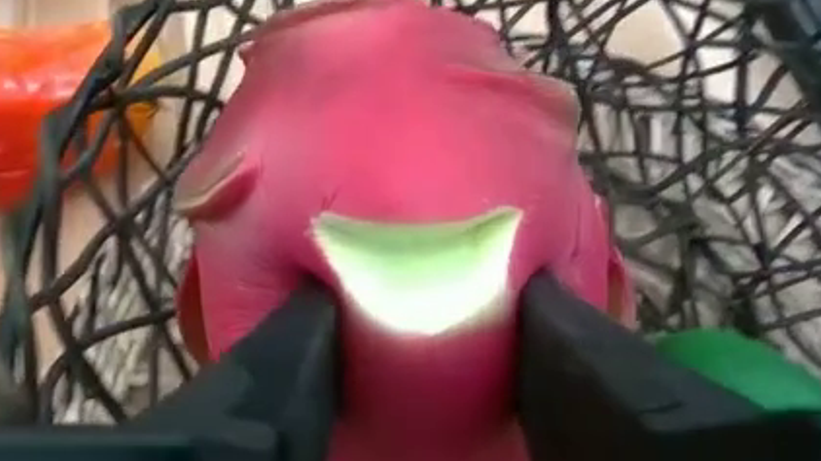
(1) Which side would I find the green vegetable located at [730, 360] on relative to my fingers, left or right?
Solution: Going by the photo, right.
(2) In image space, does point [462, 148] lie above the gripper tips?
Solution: Yes.
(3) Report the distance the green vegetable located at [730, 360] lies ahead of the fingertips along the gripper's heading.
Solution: About 6.8 cm, forward only.
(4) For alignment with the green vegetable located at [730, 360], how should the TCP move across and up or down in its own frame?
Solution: Move 10.7 cm to the right and 6.1 cm down.
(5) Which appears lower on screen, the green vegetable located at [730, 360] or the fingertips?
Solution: The green vegetable located at [730, 360] is lower in the photo.
